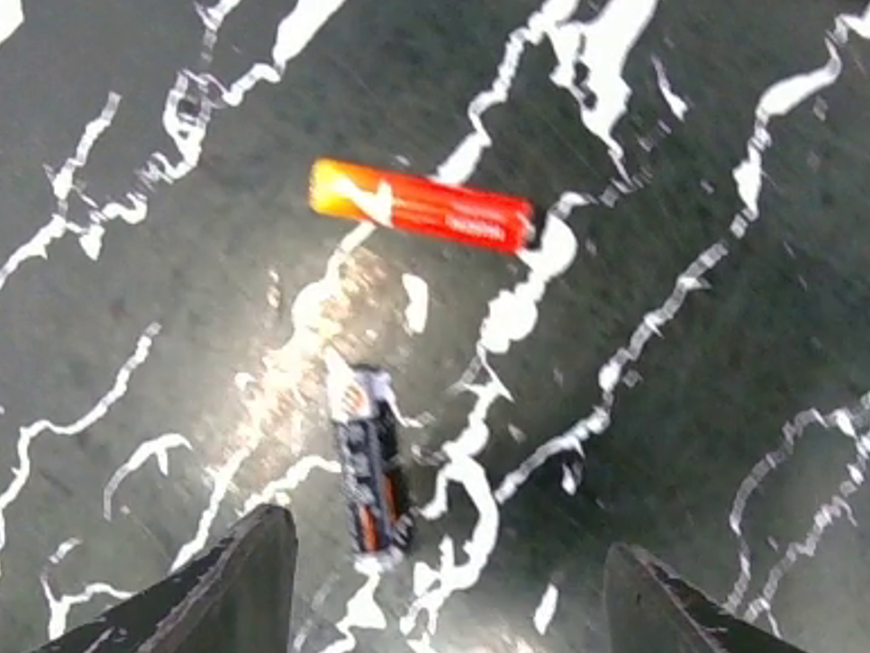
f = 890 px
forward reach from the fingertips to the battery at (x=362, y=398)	43 millimeters
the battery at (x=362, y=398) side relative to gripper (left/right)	left
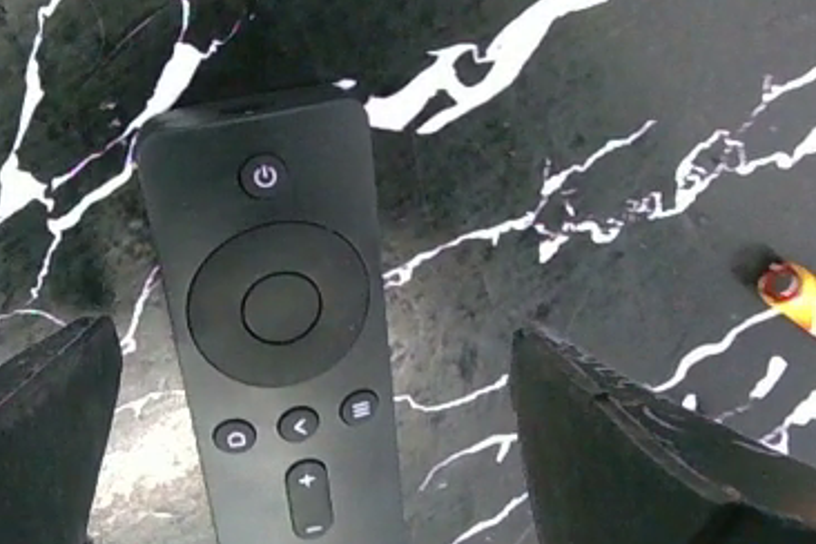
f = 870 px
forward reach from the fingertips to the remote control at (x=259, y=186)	13 millimeters
